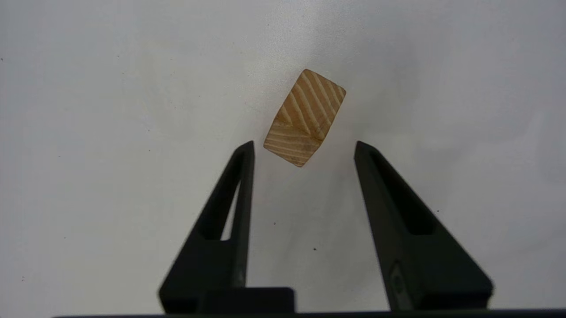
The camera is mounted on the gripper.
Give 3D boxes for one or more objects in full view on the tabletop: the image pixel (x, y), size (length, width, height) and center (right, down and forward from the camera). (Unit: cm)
- wooden block: [305, 117], [4.6, 2.5, 2.4], [1.0, -1.8, 14.1] cm

